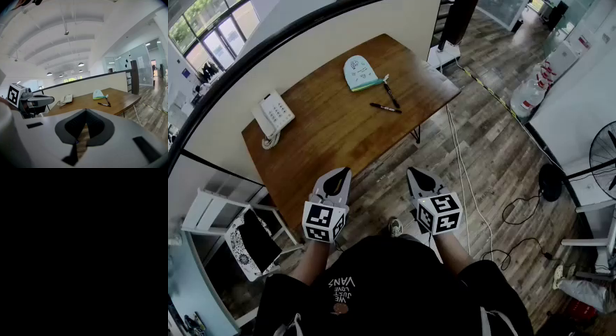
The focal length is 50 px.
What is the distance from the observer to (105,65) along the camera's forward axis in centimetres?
348.2

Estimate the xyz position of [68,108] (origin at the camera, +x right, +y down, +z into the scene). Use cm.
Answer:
(-17.5, 27.3, 50.5)

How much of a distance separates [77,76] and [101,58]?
9.945 ft

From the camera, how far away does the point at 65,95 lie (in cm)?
77.5

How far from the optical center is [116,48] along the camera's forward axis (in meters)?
3.078

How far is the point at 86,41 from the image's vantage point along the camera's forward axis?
9.426 ft

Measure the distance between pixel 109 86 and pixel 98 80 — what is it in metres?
0.251

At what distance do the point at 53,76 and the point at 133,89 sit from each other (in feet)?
20.367

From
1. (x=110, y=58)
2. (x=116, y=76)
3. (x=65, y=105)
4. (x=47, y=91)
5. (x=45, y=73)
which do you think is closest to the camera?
(x=65, y=105)

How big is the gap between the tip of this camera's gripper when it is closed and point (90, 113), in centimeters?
2.3

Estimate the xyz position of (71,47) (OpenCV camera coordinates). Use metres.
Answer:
(-0.973, -2.694, 3.171)

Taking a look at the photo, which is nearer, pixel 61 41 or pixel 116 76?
pixel 116 76

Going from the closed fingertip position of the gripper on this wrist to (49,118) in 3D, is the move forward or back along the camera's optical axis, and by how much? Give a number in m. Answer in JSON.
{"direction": "back", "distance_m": 0.053}

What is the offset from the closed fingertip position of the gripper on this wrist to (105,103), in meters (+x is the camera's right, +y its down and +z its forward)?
(0.205, 0.135, 0.333)

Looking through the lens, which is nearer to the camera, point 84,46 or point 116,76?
point 116,76

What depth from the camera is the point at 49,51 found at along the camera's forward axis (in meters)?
2.709

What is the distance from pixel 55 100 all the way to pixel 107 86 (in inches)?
39.06

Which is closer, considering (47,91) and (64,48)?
(47,91)

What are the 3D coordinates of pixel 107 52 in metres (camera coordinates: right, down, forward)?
(1.346, -1.817, 2.382)

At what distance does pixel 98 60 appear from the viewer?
3.692 metres

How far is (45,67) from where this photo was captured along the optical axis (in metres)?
4.214

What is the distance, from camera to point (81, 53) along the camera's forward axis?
403.4 cm

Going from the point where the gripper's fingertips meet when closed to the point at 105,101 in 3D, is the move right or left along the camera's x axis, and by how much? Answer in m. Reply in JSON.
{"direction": "right", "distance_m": 0.220}

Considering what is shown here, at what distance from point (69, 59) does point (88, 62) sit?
2.071m

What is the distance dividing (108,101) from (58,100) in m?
0.801

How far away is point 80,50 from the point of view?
3777mm

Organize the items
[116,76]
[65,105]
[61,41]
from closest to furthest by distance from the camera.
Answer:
[65,105]
[116,76]
[61,41]
